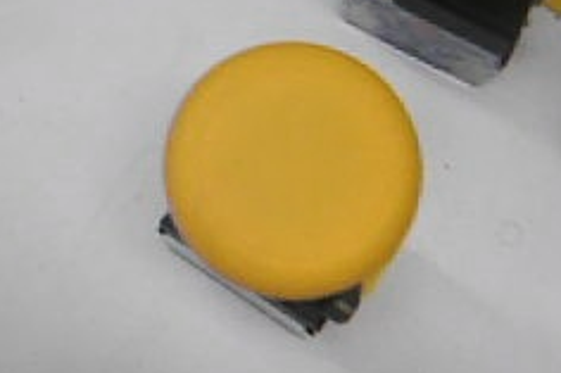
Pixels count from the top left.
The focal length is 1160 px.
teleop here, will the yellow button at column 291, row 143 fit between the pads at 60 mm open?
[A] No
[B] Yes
B
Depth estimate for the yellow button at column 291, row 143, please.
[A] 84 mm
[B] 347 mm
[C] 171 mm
C
